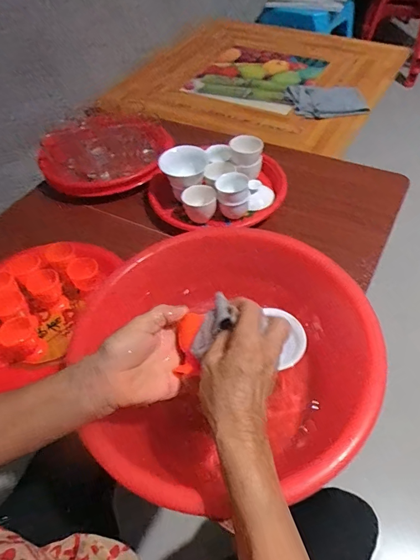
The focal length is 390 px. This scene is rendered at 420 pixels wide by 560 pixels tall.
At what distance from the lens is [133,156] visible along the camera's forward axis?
0.77 metres

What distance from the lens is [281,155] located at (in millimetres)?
773

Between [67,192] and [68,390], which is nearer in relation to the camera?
[68,390]

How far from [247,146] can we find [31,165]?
0.58 meters

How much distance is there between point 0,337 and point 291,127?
785mm

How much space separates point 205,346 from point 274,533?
0.16 meters

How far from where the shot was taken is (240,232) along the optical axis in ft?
1.68

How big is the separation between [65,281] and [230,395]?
1.226 ft

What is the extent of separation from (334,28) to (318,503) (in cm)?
173.4

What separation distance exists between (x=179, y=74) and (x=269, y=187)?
79.2 centimetres

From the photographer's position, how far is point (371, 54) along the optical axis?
112.1 cm

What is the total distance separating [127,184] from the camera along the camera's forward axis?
0.72m

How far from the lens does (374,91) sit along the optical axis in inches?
41.57

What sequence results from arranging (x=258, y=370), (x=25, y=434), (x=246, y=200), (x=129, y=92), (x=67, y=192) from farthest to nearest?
(x=129, y=92), (x=67, y=192), (x=246, y=200), (x=25, y=434), (x=258, y=370)

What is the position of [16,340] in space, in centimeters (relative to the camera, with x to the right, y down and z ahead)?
(-24.5, 7.7, 49.4)

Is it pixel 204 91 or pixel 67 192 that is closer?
pixel 67 192

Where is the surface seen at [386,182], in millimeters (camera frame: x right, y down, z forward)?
(320, -178, 707)

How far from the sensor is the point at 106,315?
518mm

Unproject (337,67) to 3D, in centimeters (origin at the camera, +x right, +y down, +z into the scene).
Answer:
(35.2, -58.5, 107.5)

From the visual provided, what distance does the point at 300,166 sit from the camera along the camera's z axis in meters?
0.76

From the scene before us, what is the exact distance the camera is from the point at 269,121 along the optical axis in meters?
0.96

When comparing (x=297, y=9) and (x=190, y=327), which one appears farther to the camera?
(x=297, y=9)

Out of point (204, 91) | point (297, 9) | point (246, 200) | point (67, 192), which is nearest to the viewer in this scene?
point (246, 200)
